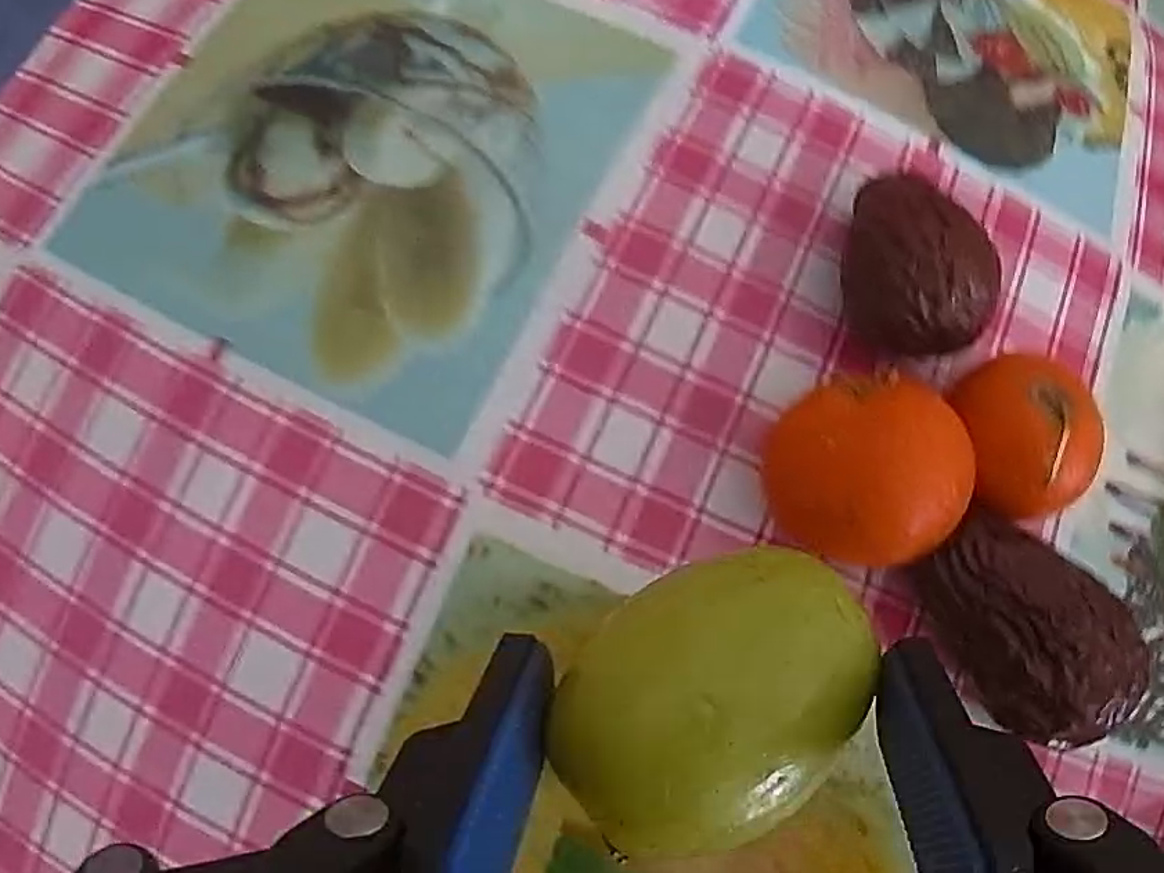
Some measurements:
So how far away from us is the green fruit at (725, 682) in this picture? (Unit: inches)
approx. 4.0 inches
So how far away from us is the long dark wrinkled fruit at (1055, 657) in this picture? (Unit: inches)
approx. 5.7 inches
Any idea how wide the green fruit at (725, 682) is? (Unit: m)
approx. 0.046 metres
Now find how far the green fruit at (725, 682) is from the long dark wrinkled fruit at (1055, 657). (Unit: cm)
approx. 7.8 centimetres
